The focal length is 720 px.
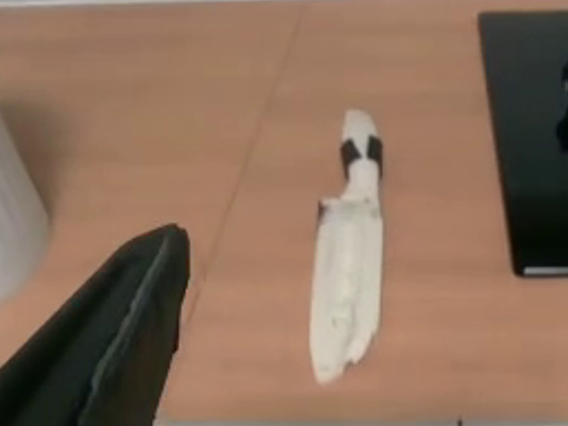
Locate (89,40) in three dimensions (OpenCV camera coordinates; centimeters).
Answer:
(-19.1, -17.3, 78.1)

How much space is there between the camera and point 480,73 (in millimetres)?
634

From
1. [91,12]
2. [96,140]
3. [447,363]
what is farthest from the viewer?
[91,12]

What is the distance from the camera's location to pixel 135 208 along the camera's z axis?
1.742 ft

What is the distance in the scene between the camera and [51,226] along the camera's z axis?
1.730 feet

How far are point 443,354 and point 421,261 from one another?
0.08m

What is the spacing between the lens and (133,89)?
0.68m

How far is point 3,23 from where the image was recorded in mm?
845

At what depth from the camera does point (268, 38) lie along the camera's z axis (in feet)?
2.43

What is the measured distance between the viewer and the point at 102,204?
0.54 m

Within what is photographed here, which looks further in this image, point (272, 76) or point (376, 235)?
point (272, 76)

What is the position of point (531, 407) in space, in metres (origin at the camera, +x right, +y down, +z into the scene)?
(0.126, 0.100, 0.349)

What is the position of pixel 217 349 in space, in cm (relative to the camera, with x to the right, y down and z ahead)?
(-3.6, 7.7, 41.0)

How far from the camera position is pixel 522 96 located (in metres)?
0.59

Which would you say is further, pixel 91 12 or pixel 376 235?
pixel 91 12

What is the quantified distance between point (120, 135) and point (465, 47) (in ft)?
1.06

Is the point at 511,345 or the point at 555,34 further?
the point at 555,34

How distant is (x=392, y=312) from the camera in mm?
413

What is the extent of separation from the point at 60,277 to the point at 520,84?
0.39 m

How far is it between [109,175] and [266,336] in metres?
0.22

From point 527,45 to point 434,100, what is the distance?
133 millimetres

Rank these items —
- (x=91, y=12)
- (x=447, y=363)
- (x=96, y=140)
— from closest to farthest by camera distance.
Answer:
(x=447, y=363), (x=96, y=140), (x=91, y=12)

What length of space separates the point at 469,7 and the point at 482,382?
515mm
